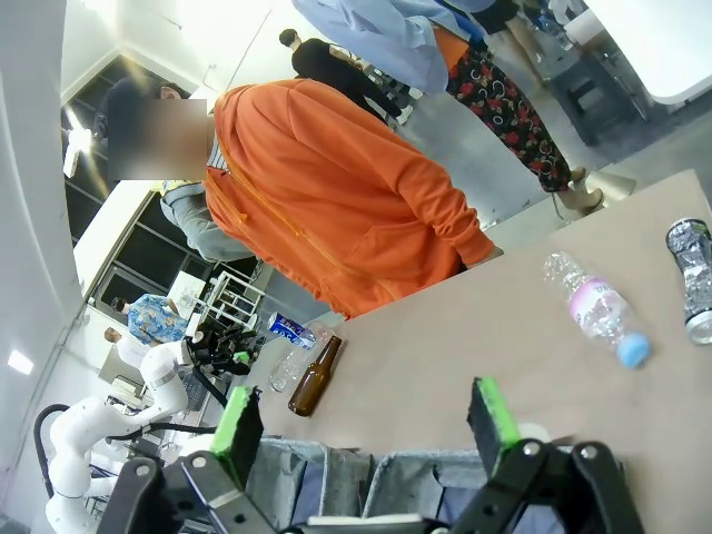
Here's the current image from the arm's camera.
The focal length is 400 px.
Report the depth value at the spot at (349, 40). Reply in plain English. 3.7 ft, roughly.
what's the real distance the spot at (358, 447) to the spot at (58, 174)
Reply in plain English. That's roughly 12.0 ft.
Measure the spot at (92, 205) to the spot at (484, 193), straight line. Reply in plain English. 18.7 ft
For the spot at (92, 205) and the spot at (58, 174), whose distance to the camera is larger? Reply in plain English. The spot at (92, 205) sits farther back.
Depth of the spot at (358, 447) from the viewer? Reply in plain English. Approximately 2.1 ft.
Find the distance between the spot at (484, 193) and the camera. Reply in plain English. The spot at (484, 193) sits about 7.5 ft away.
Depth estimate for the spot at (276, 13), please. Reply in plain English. Maybe 11.0 ft.
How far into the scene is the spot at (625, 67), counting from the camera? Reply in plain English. The depth is 4.3 ft.
